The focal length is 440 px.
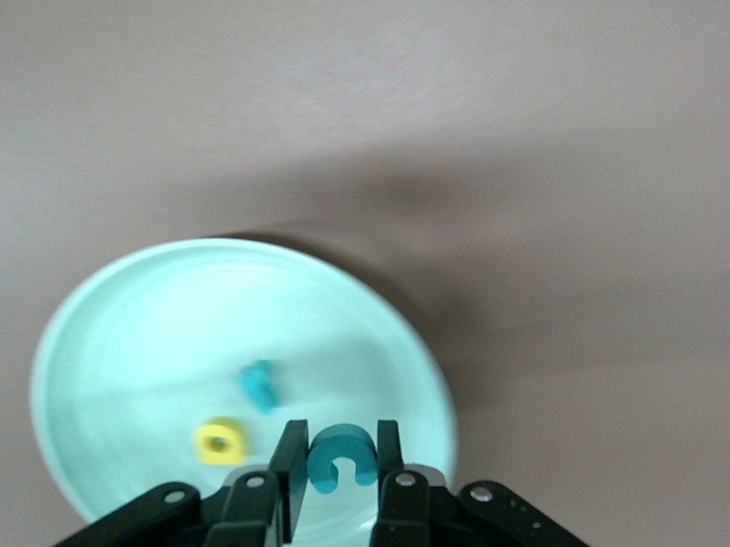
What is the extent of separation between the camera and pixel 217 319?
0.213 meters

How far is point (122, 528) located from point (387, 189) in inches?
5.93

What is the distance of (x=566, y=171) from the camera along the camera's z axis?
0.620 feet

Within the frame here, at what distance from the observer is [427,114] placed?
7.30 inches

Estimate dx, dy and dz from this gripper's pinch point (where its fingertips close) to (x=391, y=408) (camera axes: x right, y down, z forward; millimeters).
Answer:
(22, 2, 55)

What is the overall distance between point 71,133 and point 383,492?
200 mm

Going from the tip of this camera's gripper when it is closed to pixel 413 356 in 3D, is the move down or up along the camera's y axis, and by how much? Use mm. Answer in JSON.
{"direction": "up", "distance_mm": 28}

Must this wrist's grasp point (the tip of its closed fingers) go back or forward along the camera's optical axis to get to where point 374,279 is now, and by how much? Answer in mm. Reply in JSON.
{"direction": "forward", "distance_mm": 44}

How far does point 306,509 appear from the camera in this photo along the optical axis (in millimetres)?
243

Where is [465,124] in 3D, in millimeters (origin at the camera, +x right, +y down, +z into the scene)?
(41, -65, 186)

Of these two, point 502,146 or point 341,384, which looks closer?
point 502,146

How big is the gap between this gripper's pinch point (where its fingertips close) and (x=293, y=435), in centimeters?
2.5

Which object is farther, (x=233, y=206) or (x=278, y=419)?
(x=278, y=419)

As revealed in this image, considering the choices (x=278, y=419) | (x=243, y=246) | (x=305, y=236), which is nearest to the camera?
(x=243, y=246)

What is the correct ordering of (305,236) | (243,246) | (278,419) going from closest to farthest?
(243,246) < (305,236) < (278,419)

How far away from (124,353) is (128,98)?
0.120 metres

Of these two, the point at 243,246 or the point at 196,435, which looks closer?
the point at 243,246

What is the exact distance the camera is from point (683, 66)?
174mm

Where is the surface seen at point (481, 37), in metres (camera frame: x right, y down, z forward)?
(0.045, -0.097, 0.176)

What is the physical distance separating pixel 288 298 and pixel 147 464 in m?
0.127

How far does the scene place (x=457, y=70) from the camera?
0.589 ft

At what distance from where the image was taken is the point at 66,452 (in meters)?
0.220

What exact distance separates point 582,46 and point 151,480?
29.5cm

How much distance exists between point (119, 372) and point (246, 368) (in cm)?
6.5

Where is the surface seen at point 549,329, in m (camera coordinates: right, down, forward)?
(0.086, 0.025, 0.211)

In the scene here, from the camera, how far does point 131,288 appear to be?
20.0cm

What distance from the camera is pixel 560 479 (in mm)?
236
